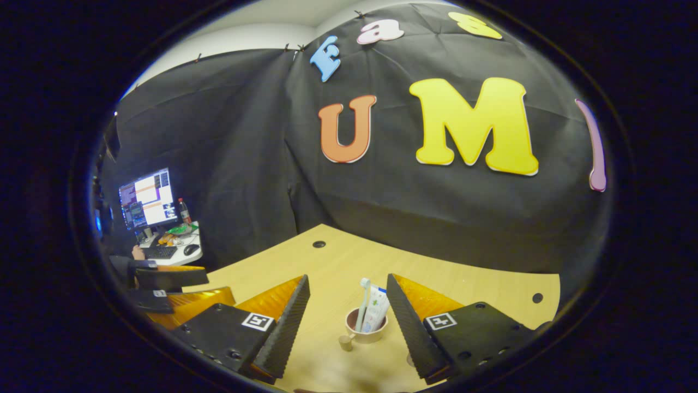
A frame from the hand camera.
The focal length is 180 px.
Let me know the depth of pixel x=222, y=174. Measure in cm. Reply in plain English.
Maybe 76 cm.
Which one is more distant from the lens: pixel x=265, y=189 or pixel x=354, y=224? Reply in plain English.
It's pixel x=265, y=189.
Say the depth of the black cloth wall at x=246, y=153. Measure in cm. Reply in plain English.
Depth: 80 cm.
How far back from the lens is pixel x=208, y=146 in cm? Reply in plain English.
It's 72 cm away.
